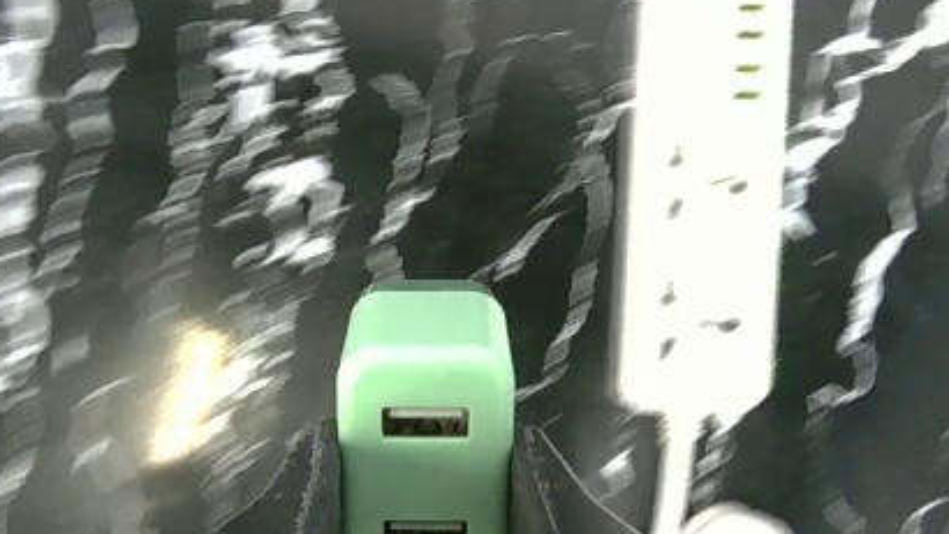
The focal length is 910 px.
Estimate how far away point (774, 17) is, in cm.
31.8
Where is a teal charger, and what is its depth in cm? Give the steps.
Location: (424, 380)
Endpoints: (339, 436), (512, 436)
Apparent size = 512 - 339 = 173 px
Physical size ≈ 2.5 cm
Depth = focal length · physical size / apparent size = 910 · 2.5 / 173 = 13.2 cm
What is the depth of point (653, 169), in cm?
32.4
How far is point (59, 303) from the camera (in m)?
0.368
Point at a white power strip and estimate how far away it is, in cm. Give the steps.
Location: (702, 165)
Endpoints: (619, 254), (777, 263)
Apparent size = √((777 - 619)² + (263 - 254)²) = 158 px
Physical size ≈ 5.6 cm
Depth = focal length · physical size / apparent size = 910 · 5.6 / 158 = 32.3 cm
